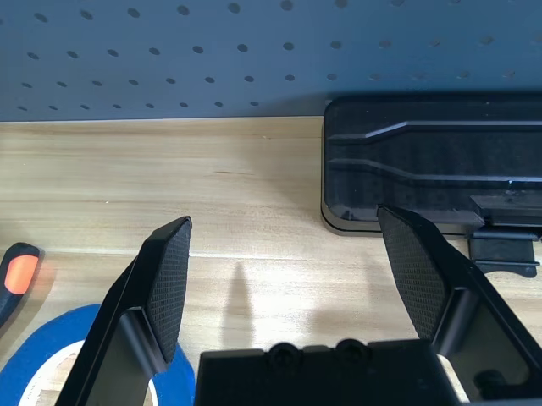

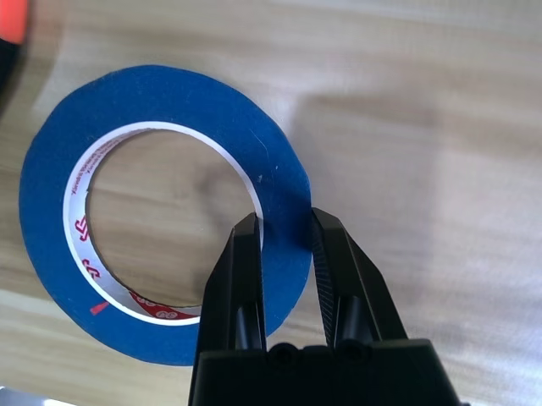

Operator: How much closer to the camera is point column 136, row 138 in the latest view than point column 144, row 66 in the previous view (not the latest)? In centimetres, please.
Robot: 9.9 cm
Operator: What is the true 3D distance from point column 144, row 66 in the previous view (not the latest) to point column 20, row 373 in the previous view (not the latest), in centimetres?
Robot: approximately 22.8 cm
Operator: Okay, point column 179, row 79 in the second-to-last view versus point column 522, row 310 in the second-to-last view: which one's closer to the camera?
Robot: point column 522, row 310 in the second-to-last view
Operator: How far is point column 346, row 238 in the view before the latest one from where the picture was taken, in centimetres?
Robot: approximately 25.2 cm
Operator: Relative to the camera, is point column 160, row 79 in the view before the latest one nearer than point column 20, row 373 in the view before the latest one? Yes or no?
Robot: no
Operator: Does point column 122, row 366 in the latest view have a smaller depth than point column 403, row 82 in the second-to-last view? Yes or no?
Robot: yes
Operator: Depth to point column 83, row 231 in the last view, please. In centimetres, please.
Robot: approximately 16.5 cm
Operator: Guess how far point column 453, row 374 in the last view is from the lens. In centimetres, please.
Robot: approximately 15.7 cm
